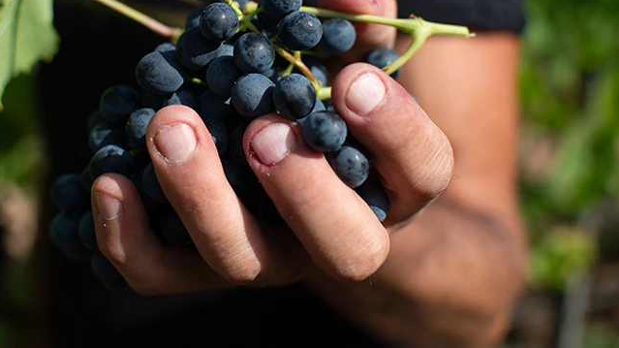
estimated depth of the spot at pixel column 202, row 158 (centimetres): 31
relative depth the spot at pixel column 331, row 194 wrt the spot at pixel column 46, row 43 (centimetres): -7
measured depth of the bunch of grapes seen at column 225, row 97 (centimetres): 33
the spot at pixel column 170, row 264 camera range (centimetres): 35
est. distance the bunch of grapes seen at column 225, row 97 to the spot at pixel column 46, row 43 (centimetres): 9
